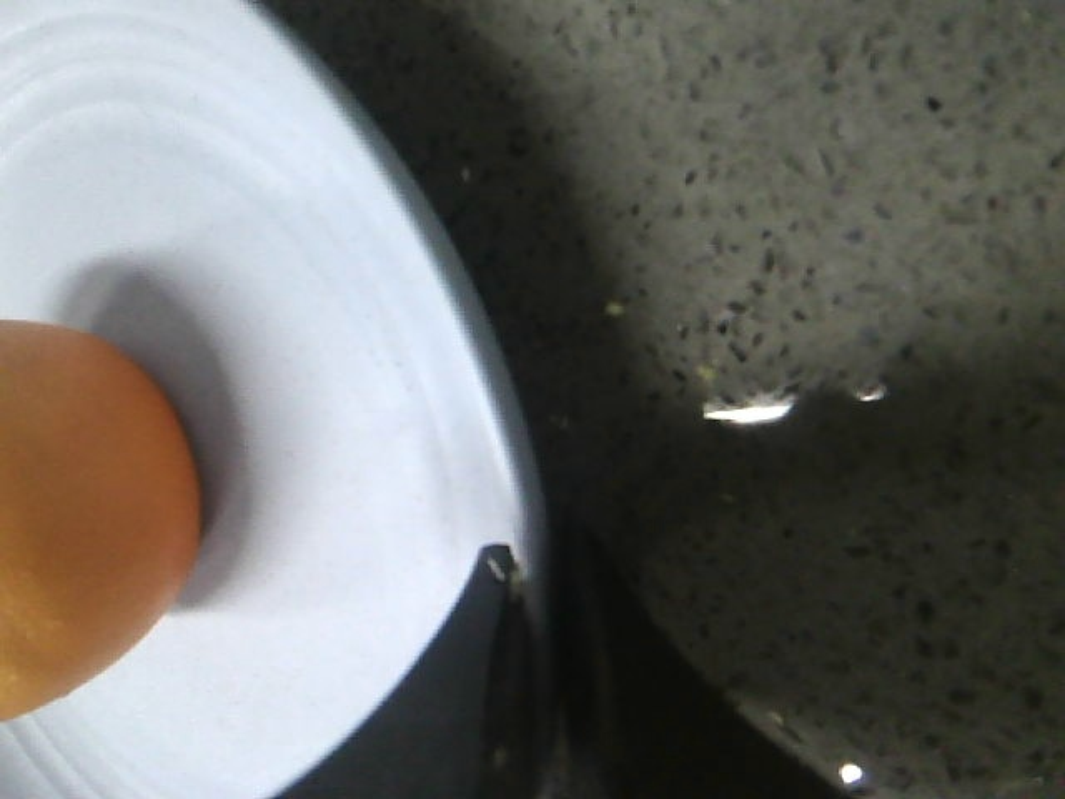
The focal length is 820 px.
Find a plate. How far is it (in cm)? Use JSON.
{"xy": [208, 212], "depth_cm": 15.7}
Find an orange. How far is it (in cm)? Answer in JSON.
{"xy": [97, 473], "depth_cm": 14.1}
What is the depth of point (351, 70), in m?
0.140
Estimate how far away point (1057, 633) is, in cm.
9.9
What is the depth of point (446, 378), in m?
0.137
